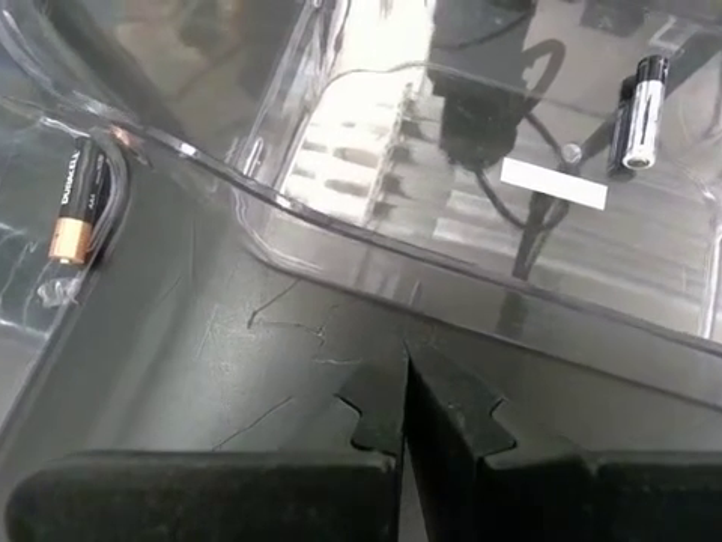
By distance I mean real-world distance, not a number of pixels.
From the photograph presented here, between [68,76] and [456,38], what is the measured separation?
160mm

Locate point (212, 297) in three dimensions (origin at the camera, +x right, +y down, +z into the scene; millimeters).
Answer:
(-53, 9, 174)

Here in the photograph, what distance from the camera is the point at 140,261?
176 mm

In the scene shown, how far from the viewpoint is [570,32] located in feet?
0.704

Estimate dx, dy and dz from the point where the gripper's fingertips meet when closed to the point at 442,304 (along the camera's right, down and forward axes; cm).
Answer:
(2.1, -0.7, 7.2)

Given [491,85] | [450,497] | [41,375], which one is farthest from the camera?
[491,85]

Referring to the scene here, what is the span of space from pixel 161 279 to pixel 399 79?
12.3 centimetres

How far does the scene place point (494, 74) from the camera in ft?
0.677

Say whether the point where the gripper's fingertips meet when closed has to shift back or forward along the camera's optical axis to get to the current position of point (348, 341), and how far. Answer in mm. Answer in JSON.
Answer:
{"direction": "forward", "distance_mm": 65}

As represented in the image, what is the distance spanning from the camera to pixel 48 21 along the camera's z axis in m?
0.197

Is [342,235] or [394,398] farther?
[342,235]

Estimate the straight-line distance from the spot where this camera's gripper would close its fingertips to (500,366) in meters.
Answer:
0.081

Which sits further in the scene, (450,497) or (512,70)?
(512,70)

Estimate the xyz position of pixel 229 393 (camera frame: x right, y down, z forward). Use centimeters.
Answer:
(-4.5, 4.2, 16.7)

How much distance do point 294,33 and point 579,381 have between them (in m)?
0.179

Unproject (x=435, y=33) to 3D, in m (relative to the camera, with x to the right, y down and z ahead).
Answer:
(0.032, -0.102, 0.209)

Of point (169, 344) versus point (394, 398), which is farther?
point (169, 344)

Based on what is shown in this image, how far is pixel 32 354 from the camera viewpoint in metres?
0.164

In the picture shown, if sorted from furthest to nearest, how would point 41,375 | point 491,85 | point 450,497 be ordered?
point 491,85
point 41,375
point 450,497

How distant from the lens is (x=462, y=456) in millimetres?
61

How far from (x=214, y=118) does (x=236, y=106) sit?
0.010 metres

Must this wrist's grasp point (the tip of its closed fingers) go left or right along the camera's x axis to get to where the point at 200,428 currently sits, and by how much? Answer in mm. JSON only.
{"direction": "left", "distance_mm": 63}

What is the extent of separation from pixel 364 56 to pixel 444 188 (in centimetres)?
6.6

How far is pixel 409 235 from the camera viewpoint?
0.186 metres

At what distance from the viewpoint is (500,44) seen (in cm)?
21.0

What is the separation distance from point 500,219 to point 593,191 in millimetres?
42

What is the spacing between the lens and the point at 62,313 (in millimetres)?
168
